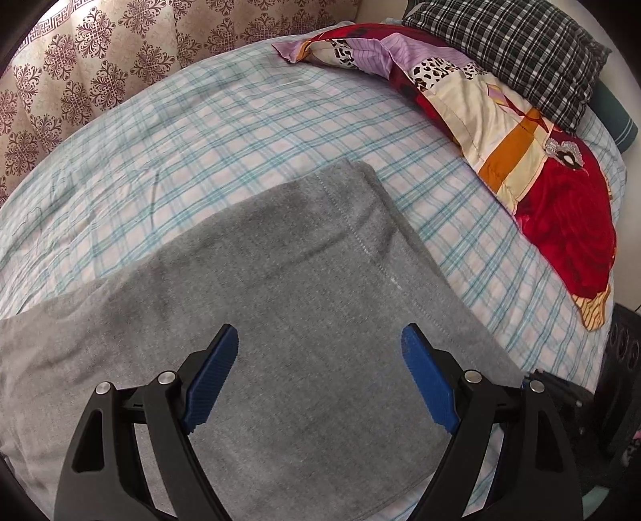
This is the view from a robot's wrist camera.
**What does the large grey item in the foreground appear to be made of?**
Woven or knitted fabric

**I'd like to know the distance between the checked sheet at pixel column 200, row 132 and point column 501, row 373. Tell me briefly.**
~381 mm

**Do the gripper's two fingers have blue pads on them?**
Yes, both of the gripper's fingers have blue pads.

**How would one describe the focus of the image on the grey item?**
Reasonably sharp and clear

